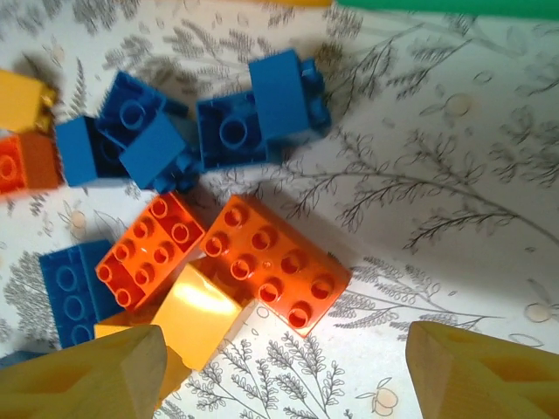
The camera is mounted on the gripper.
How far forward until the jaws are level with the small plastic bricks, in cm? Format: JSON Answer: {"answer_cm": 5.3}
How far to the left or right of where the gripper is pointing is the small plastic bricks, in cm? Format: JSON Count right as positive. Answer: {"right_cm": -0.4}
